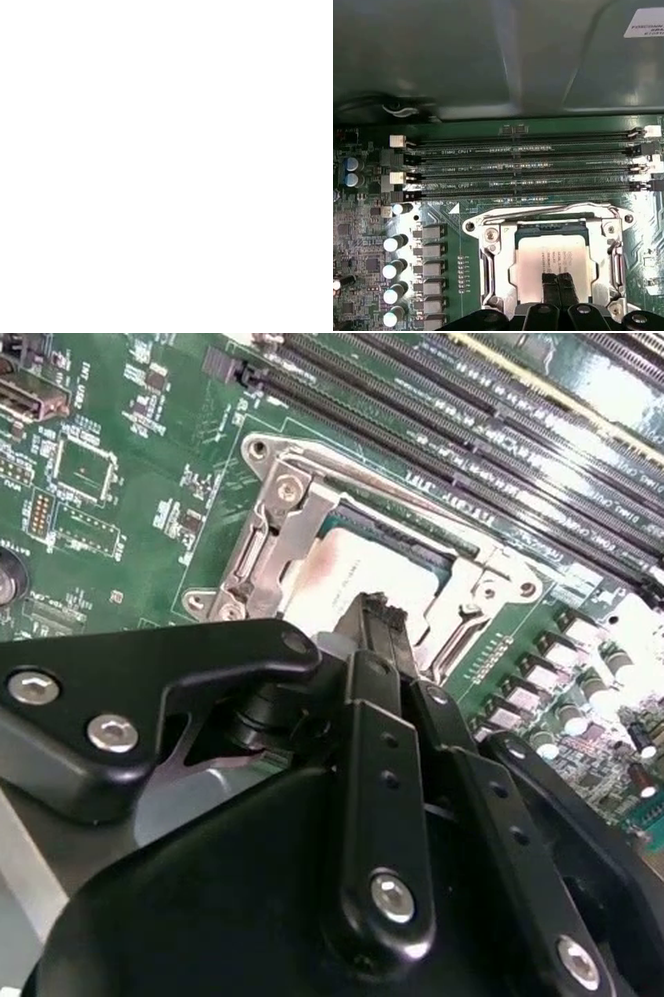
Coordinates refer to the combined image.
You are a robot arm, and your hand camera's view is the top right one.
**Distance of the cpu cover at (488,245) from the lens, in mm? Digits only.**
185

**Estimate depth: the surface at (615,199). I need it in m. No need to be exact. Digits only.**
0.18

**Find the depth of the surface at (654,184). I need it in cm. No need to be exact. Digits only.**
17

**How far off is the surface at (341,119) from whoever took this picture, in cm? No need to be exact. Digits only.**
19

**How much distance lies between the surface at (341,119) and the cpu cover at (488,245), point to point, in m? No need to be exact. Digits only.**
0.11

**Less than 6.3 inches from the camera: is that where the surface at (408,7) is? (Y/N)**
Y.

